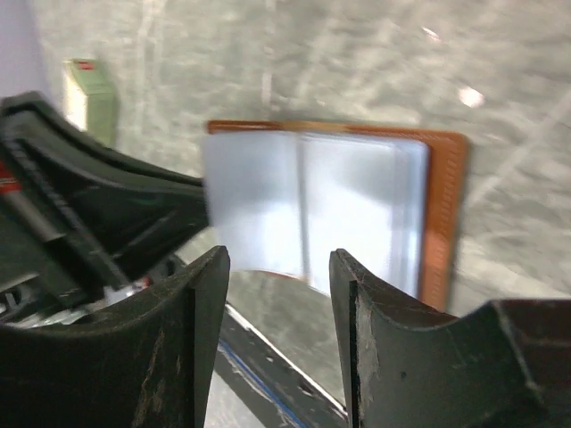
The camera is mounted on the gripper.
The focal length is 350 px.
(1) Tell the distance of the fingers tips to the small box located at (x=90, y=94).
Solution: 31.9 cm
(2) How far does the TCP still need to travel forward to reach the level of the brown card holder located at (x=449, y=146)?
Solution: 3.1 cm
(3) How far apart sideways are the gripper tips and the brown card holder located at (x=449, y=146), and in what direction?
Solution: right 6.8 cm
